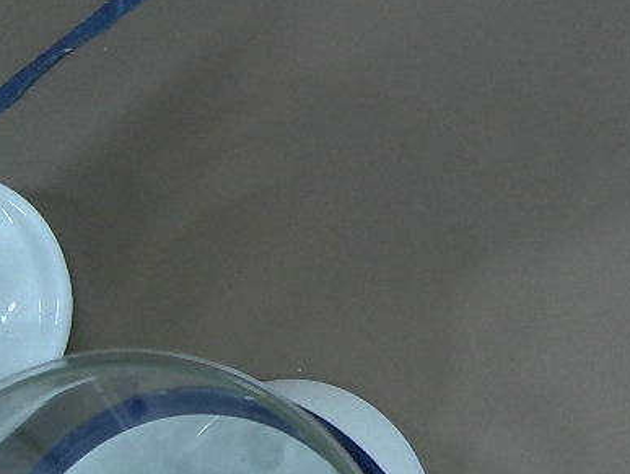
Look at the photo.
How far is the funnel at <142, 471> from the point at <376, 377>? 0.098 metres
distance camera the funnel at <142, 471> 0.197 metres
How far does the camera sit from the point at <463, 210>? 0.269 metres
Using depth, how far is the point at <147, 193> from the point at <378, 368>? 0.110 metres
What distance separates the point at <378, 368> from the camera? 0.269 metres
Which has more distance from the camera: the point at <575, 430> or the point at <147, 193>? the point at <147, 193>
